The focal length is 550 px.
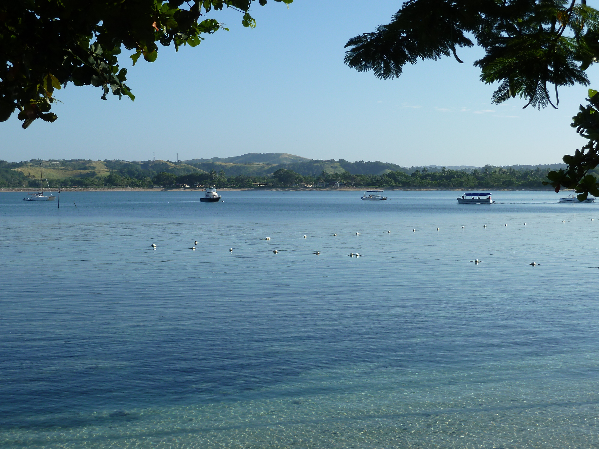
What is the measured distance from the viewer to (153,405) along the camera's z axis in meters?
9.83

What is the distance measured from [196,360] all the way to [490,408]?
6162 millimetres

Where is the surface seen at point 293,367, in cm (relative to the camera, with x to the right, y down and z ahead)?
(-12, 305, 1175)

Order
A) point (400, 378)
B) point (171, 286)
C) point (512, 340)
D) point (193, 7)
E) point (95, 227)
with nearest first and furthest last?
1. point (193, 7)
2. point (400, 378)
3. point (512, 340)
4. point (171, 286)
5. point (95, 227)

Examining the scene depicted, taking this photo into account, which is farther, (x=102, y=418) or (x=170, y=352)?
(x=170, y=352)

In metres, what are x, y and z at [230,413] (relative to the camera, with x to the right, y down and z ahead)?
(-1.21, 3.28, 9.60)

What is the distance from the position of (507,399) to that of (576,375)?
2166mm

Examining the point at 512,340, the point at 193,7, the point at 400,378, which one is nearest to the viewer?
the point at 193,7

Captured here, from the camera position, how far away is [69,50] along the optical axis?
5637 millimetres

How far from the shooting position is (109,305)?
59.3 feet

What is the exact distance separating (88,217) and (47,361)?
222ft

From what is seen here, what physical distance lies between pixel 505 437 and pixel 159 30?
25.3ft

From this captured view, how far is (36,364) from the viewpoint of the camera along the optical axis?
11.9 metres

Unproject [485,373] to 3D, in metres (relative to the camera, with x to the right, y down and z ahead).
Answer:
(3.81, 3.06, 11.33)

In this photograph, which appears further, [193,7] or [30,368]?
[30,368]

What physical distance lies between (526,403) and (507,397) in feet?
1.14

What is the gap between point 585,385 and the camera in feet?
34.8

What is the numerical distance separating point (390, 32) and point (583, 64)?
85.9 inches

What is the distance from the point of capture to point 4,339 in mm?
13766

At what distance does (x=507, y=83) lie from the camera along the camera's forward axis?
6.73 meters

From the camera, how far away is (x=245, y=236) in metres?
45.3

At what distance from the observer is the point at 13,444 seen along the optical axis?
8.46 m
